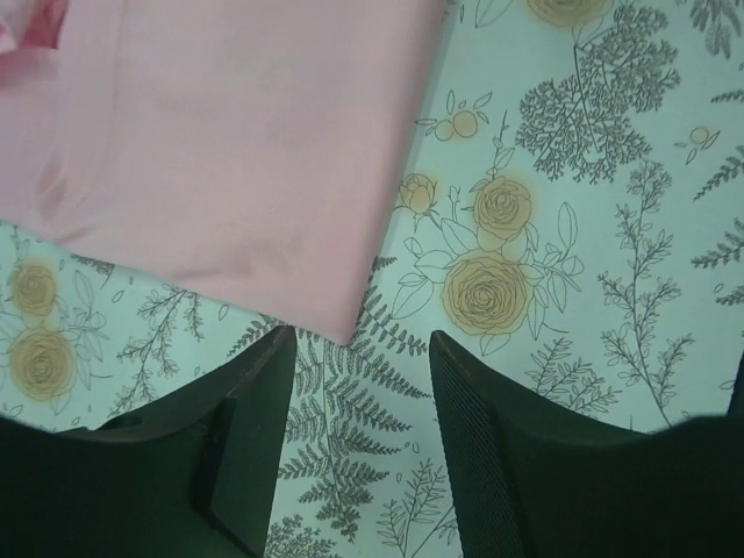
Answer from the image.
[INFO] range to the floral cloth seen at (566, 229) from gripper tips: 0.119 m
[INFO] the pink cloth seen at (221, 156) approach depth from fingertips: 0.114 m
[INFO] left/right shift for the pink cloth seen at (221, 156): Left 0.071 m
